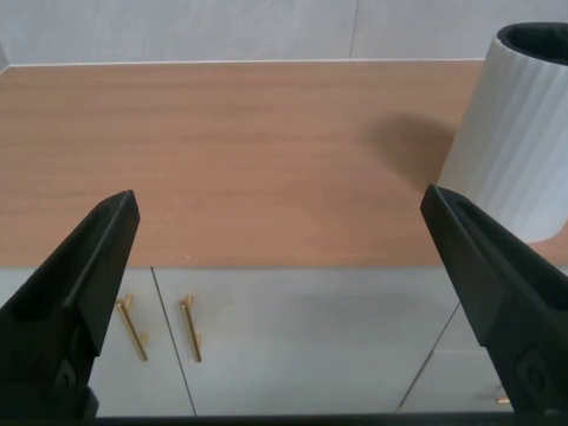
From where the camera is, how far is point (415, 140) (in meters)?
0.59

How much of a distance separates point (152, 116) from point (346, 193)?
1.183ft

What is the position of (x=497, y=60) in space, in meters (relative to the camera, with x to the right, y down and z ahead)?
(0.195, -0.140, 0.368)

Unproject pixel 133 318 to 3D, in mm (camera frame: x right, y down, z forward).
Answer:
(-189, 132, 463)

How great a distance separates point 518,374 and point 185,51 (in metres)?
0.87

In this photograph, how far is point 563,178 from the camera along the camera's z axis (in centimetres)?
37.5

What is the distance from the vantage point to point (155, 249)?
0.41 metres

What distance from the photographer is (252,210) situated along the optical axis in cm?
45.8

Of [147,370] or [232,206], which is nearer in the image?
[232,206]

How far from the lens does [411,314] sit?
497 mm

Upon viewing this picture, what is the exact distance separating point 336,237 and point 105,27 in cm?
68.5

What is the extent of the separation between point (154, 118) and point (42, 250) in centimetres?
30.3

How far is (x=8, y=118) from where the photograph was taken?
2.044 ft

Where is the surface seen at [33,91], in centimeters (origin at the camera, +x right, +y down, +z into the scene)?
(-48.7, -23.6, 70.6)

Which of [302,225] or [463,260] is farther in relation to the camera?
[302,225]

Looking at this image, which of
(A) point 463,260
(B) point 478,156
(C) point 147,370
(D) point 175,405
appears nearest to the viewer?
(A) point 463,260

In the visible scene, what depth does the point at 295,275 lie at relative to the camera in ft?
1.35

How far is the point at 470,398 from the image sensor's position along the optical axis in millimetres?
787

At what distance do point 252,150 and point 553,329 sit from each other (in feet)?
1.65

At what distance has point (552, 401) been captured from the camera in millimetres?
77

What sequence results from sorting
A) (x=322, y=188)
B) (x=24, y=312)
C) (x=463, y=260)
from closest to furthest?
1. (x=24, y=312)
2. (x=463, y=260)
3. (x=322, y=188)

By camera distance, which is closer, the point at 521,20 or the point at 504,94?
the point at 504,94

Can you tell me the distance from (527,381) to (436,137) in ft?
1.84
